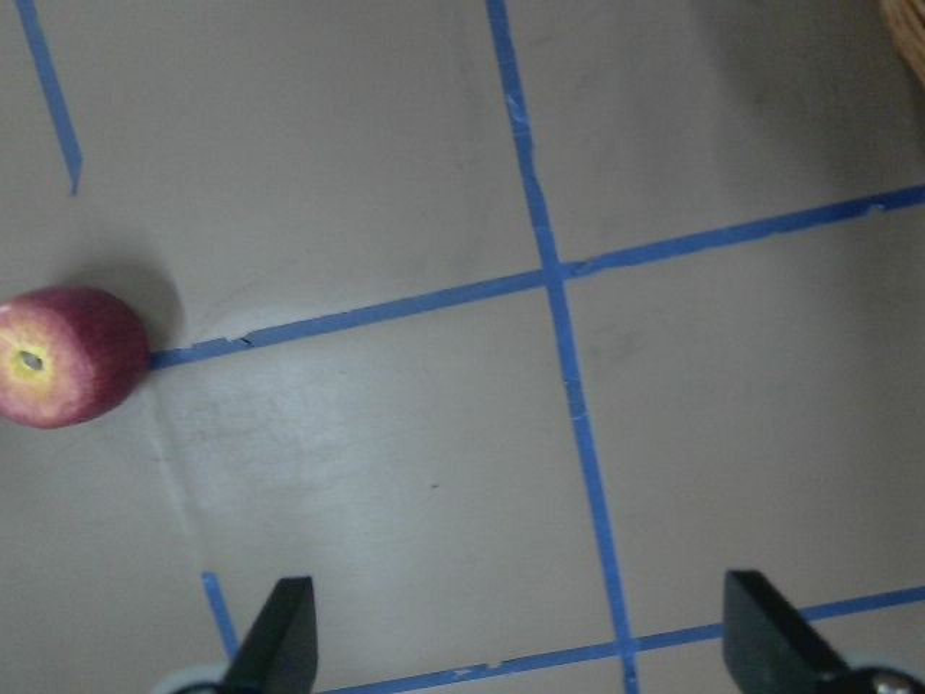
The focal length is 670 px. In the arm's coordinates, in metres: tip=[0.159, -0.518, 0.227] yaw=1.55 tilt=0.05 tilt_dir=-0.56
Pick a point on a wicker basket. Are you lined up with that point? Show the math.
Wicker basket: pixel (898, 20)
Where the gripper would land: (499, 391)
Offset right in the image ≈ 0.171 m
Offset up in the image ≈ 0.173 m
Image right, in the arm's axes = (cos(yaw), sin(yaw)) = (cos(1.55), sin(1.55)) = (0.021, 1.000)
Image up, in the arm's axes = (-sin(yaw), cos(yaw)) = (-1.000, 0.021)
Move = offset right × image right + offset up × image up = 0.171 × (0.021, 1.000) + 0.173 × (-1.000, 0.021) = (-0.169, 0.175) m
Target = tip + move = (0.159, -0.518) + (-0.169, 0.175) = (-0.010, -0.343) m
Distance to move = √((-0.169)² + 0.175²) = 0.243 m
Lined up (within 0.02 m)? 0.243 ≥ 0.02, so no
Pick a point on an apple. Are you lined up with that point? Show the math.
Apple: pixel (75, 350)
Where the gripper would land: (499, 391)
Offset right in the image ≈ -0.208 m
Offset up in the image ≈ 0.037 m
Image right, in the arm's axes = (cos(yaw), sin(yaw)) = (cos(1.55), sin(1.55)) = (0.021, 1.000)
Image up, in the arm's axes = (-sin(yaw), cos(yaw)) = (-1.000, 0.021)
Move = offset right × image right + offset up × image up = -0.208 × (0.021, 1.000) + 0.037 × (-1.000, 0.021) = (-0.041, -0.207) m
Target = tip + move = (0.159, -0.518) + (-0.041, -0.207) = (0.118, -0.725) m
Distance to move = √((-0.041)² + (-0.207)²) = 0.211 m
Lined up (within 0.02 m)? 0.211 ≥ 0.02, so no
